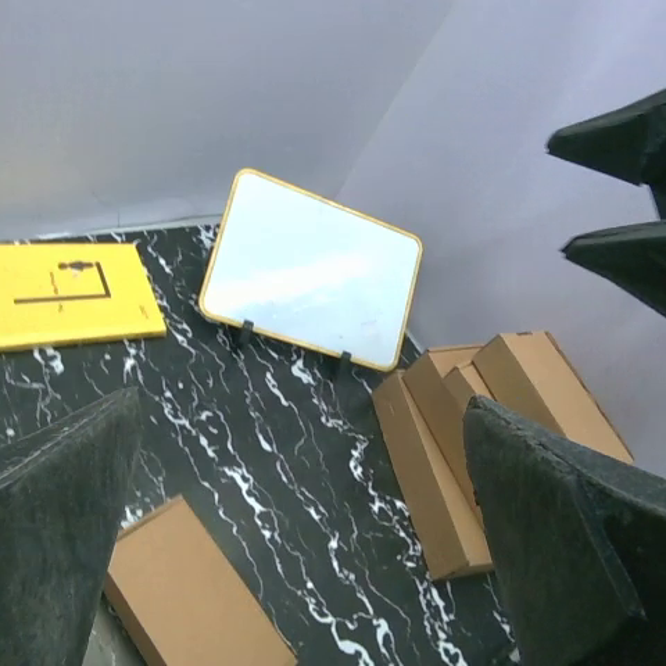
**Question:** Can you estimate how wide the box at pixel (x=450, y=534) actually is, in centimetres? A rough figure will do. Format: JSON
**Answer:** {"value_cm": 7}

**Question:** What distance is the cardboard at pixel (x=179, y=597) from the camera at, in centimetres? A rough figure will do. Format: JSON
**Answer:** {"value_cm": 46}

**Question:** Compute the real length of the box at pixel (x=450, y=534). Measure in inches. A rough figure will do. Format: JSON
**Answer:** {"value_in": 10}

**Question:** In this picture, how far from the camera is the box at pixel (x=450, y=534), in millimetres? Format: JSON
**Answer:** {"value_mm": 628}

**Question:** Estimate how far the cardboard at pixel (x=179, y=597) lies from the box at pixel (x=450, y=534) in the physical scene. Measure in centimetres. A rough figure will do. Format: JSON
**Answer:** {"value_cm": 32}

